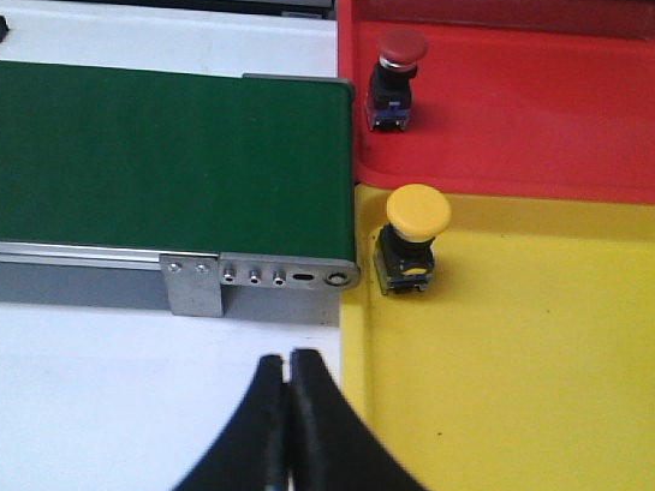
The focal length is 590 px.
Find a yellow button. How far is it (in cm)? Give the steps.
Pixel: (418, 214)
Opposite edges: (401, 187), (436, 235)
Apparent size = sqrt((436 - 401)^2 + (235 - 187)^2) = 59 px
Actual size: about 3.6 cm
Distance = focal length * actual size / apparent size = 590 * 3.6 / 59 = 36.0 cm
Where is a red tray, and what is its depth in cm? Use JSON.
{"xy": [545, 88], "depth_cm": 51.7}
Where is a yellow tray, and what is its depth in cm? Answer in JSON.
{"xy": [514, 383], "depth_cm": 36.0}
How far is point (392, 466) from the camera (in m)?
0.075
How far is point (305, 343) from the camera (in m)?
0.375
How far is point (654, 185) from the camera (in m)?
0.455
